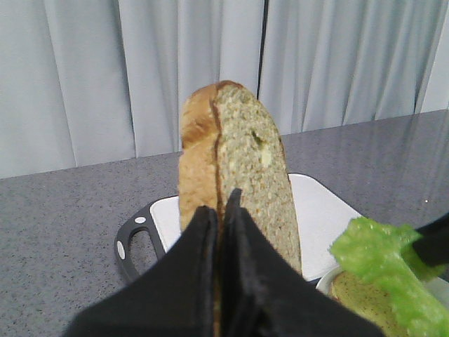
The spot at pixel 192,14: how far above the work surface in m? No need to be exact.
It's 0.28 metres up.
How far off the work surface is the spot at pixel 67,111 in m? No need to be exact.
It's 0.11 metres up.
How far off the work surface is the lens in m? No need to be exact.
The camera is at 0.31 metres.
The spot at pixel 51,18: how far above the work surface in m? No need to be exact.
Its height is 0.27 metres.
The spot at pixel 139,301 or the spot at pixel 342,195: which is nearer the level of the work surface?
The spot at pixel 342,195 is lower.
